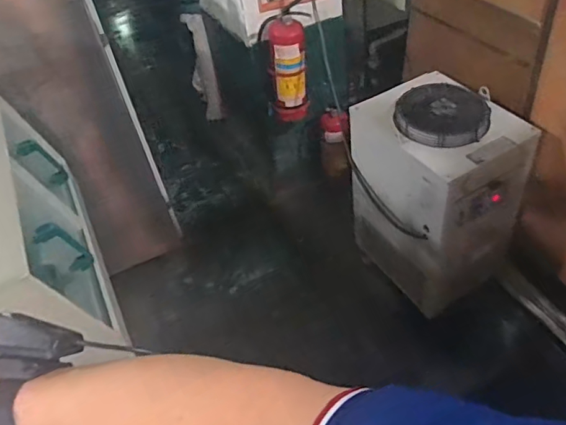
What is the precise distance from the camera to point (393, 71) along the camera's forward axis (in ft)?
6.888

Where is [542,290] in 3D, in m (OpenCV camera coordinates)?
(0.843, 0.254, 1.512)

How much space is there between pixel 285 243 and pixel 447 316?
76.9cm

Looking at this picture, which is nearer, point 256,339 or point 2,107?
point 2,107

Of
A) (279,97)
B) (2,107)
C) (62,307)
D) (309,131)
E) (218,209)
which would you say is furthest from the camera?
(218,209)

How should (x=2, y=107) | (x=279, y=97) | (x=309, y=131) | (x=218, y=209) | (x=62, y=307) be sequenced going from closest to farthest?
(x=62, y=307), (x=2, y=107), (x=279, y=97), (x=309, y=131), (x=218, y=209)

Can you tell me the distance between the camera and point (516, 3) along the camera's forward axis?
1.250 meters

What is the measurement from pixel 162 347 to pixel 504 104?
142.8 cm

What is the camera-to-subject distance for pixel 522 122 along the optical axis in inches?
51.11

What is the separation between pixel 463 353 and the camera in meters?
1.627

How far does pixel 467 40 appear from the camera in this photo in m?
1.448

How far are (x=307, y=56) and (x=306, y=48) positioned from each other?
0.098 feet

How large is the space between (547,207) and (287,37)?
3.283 feet

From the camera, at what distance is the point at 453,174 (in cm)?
122.9

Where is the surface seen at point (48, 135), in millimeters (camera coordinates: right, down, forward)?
(-691, -233, 1553)

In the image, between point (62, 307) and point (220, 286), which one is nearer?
point (62, 307)

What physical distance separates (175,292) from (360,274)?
0.716 meters

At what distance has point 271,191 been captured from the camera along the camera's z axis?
223.7 cm

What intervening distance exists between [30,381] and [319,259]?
68.45 inches

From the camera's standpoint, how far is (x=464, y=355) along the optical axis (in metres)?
1.629

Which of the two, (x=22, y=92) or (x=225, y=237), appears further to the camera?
(x=225, y=237)

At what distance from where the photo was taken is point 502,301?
157.9 centimetres

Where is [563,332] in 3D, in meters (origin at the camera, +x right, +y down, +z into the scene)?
(0.882, 0.377, 1.461)
